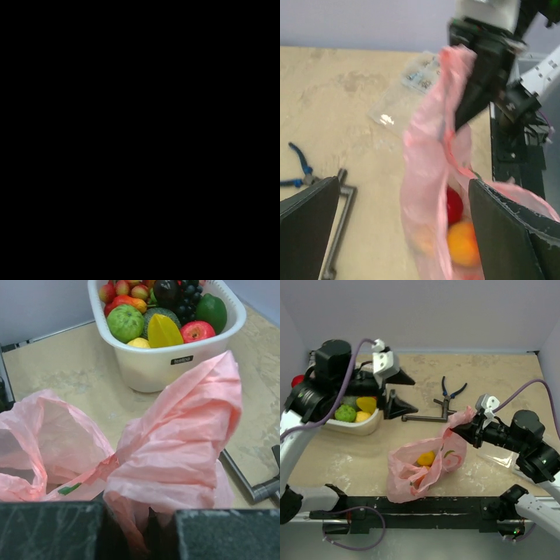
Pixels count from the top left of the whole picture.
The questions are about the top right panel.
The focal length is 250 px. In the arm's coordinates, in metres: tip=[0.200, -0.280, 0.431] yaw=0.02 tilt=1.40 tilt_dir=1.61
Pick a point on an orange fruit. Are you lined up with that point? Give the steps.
Orange fruit: pixel (463, 242)
Spot straight below the gripper: (424, 263)
Gap right in the image ≈ 0.075 m
Gap up in the image ≈ 0.034 m
Image right, in the arm's axes = (cos(yaw), sin(yaw)) = (cos(0.02), sin(0.02)) = (1.000, 0.020)
Image up, in the arm's axes = (-sin(yaw), cos(yaw)) = (-0.020, 1.000)
Move = gap right × image right + gap up × image up = 0.075 × (1.000, 0.020) + 0.034 × (-0.020, 1.000) = (0.074, 0.036) m
Goal = tip + move = (0.200, -0.280) + (0.074, 0.036) = (0.274, -0.244) m
Distance to move = √(0.074² + 0.036²) = 0.082 m
Lined up (within 0.02 m)? 0.082 ≥ 0.02, so no
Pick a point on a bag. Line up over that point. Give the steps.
Bag: pixel (427, 157)
Spot straight below the gripper: (424, 263)
Gap right in the image ≈ 0.014 m
Gap up in the image ≈ 0.090 m
Image right, in the arm's axes = (cos(yaw), sin(yaw)) = (cos(0.02), sin(0.02)) = (1.000, 0.020)
Image up, in the arm's axes = (-sin(yaw), cos(yaw)) = (-0.020, 1.000)
Move = gap right × image right + gap up × image up = 0.014 × (1.000, 0.020) + 0.090 × (-0.020, 1.000) = (0.012, 0.090) m
Goal = tip + move = (0.200, -0.280) + (0.012, 0.090) = (0.212, -0.190) m
Distance to move = √(0.012² + 0.090²) = 0.091 m
Lined up already (within 0.02 m)? 0.091 ≥ 0.02, so no
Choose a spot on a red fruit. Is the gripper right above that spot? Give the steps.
Red fruit: pixel (452, 205)
Spot straight below the gripper: (424, 263)
Gap right in the image ≈ 0.058 m
Gap up in the image ≈ 0.096 m
Image right, in the arm's axes = (cos(yaw), sin(yaw)) = (cos(0.02), sin(0.02)) = (1.000, 0.020)
Image up, in the arm's axes = (-sin(yaw), cos(yaw)) = (-0.020, 1.000)
Move = gap right × image right + gap up × image up = 0.058 × (1.000, 0.020) + 0.096 × (-0.020, 1.000) = (0.056, 0.097) m
Goal = tip + move = (0.200, -0.280) + (0.056, 0.097) = (0.256, -0.183) m
Distance to move = √(0.056² + 0.097²) = 0.112 m
Lined up (within 0.02 m)? 0.112 ≥ 0.02, so no
